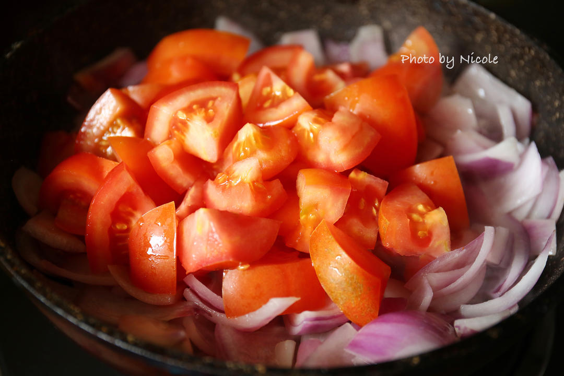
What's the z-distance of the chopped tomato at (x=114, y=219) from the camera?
Roughly 0.362 m.
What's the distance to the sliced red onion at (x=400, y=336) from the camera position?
Maybe 0.322 m.
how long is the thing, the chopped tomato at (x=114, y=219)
Looks like 0.053 m.
